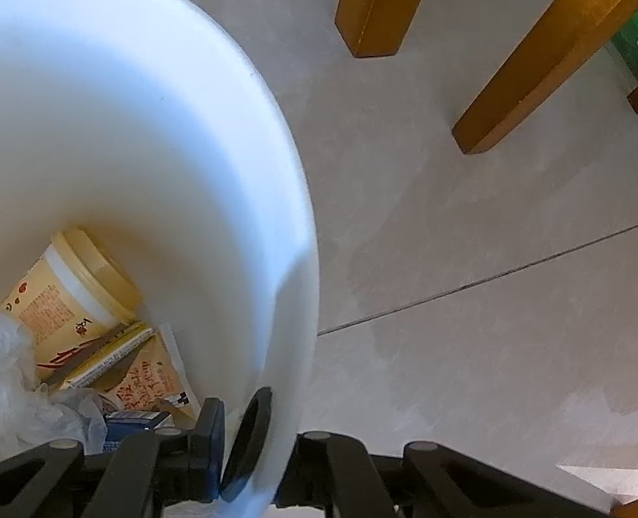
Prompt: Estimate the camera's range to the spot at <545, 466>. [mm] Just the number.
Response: 359

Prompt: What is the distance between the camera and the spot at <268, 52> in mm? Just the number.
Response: 419

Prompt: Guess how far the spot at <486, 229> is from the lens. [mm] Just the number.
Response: 414

